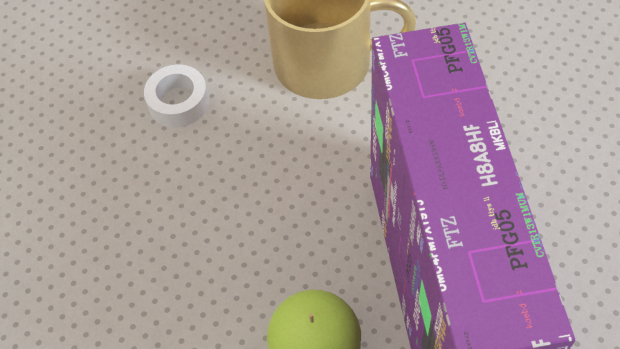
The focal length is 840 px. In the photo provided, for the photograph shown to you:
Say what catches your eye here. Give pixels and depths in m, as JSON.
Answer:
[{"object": "mug", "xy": [326, 49], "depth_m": 0.655}]

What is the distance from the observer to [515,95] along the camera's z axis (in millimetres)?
700

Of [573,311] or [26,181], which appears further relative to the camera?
[26,181]

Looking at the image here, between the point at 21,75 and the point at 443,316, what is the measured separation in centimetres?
47.2

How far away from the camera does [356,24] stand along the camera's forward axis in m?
0.647

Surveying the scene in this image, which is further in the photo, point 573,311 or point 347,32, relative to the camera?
point 347,32

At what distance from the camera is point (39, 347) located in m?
0.607

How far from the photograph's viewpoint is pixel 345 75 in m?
0.690

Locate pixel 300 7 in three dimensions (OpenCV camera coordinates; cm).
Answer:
(-0.8, -14.4, 72.5)

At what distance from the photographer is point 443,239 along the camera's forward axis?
447 mm

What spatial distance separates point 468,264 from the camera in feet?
1.441

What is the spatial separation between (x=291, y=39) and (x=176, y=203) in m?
0.157

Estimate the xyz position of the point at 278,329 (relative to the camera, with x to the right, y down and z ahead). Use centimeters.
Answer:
(-2.1, 10.1, 55.0)

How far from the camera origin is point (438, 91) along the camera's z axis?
0.498 m

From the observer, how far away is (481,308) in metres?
0.426

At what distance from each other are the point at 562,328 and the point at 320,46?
0.314 metres

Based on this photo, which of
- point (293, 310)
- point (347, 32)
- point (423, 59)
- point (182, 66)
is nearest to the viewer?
point (423, 59)

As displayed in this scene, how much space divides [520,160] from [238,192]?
22.4 cm
